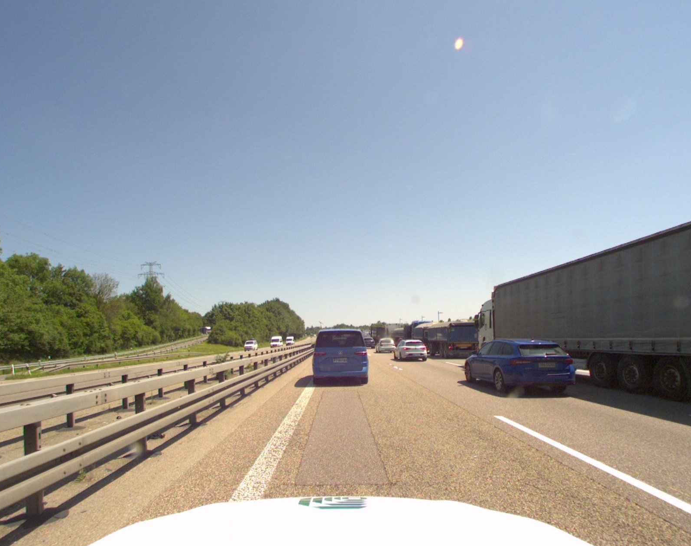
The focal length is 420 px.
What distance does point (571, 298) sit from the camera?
14.2 meters

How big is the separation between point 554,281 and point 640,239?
4.19 metres

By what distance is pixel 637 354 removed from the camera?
11141 mm

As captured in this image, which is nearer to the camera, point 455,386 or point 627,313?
point 627,313

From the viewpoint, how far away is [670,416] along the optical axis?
25.0ft

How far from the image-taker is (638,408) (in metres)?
8.65

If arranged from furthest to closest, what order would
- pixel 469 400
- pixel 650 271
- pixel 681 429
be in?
pixel 650 271
pixel 469 400
pixel 681 429

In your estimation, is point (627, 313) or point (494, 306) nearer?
point (627, 313)

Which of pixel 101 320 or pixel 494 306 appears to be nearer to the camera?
pixel 494 306

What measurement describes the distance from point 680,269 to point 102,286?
7934 cm

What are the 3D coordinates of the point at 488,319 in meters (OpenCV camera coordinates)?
(7.22, 2.39, 21.61)

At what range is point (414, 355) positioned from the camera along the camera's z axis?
26.7 meters

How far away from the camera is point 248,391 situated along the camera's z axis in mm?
12226

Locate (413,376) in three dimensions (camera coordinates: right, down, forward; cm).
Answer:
(260, 402, 1614)

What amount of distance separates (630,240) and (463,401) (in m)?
6.21

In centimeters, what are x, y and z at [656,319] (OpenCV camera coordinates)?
(745, 115, 1043)

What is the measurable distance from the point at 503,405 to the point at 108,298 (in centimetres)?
7892

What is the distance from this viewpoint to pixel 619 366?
11916 millimetres

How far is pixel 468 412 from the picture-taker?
27.0ft

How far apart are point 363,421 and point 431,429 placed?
1232 mm

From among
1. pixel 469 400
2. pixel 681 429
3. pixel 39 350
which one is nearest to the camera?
pixel 681 429

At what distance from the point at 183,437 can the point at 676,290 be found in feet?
35.7

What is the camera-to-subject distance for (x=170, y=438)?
626cm
